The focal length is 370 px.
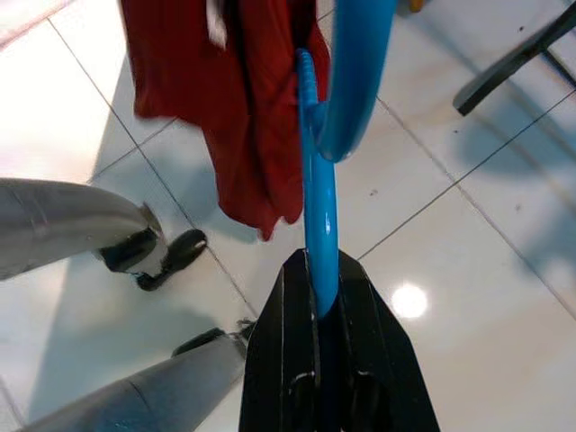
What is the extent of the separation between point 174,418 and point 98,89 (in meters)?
0.937

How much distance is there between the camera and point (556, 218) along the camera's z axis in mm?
826

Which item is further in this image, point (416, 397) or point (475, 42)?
point (475, 42)

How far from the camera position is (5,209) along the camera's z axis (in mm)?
288

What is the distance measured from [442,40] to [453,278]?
597mm

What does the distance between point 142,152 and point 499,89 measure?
2.965 feet

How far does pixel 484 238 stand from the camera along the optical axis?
32.36 inches

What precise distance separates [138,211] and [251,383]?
0.447 meters

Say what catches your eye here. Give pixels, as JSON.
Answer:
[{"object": "red cloth", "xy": [243, 99]}]

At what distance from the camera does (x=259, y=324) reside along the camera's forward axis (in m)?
0.079

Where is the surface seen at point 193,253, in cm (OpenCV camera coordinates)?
(-21.9, 10.4, 83.4)

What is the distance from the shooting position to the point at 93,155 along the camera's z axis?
925 mm

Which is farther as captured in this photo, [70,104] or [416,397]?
[70,104]

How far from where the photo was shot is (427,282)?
80.7 cm

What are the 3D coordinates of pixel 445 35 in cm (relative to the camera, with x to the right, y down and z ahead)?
(40.5, -44.2, 92.3)

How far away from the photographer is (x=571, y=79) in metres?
0.883

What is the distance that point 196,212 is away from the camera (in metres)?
0.874

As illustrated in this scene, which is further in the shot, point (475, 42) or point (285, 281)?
point (475, 42)
